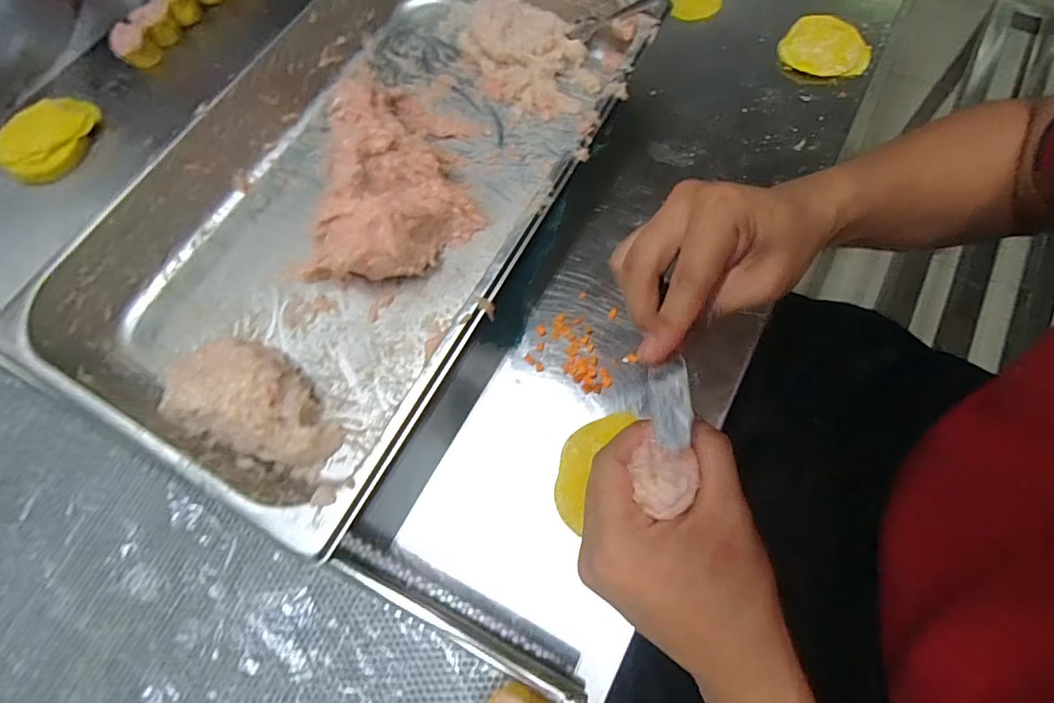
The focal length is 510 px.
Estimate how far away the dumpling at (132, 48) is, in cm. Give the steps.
Opposite edges: (110, 32), (161, 61)
True size ≈ 6.3 cm
Size in the image = √((161 - 110)² + (61 - 32)²) = 59 px
Depth = focal length × true size / size in the image = 510 × 6.3 / 59 = 54.5 cm
